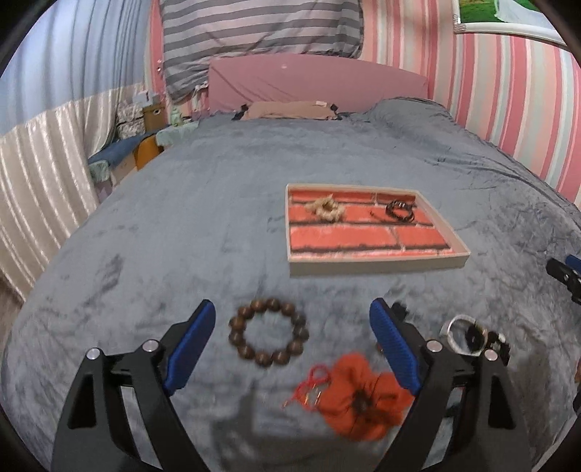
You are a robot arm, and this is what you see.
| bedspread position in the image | (203,203) |
